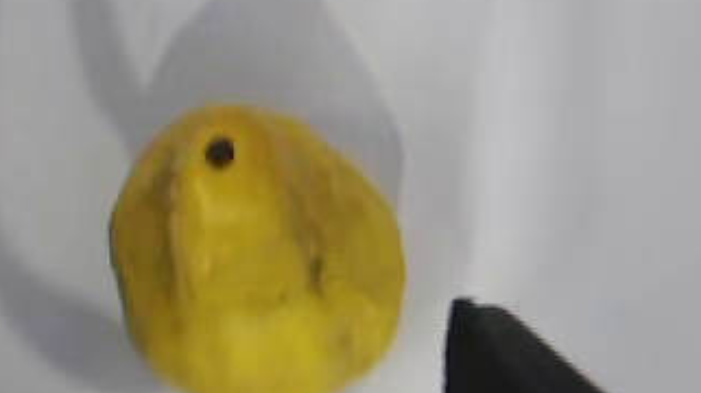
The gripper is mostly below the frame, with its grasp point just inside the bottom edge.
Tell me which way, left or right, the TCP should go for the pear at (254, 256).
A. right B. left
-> A
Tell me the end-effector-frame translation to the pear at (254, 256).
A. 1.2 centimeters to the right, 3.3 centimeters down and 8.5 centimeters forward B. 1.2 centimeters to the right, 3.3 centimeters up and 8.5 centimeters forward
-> A
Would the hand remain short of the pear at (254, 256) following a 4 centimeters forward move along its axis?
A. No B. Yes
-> B
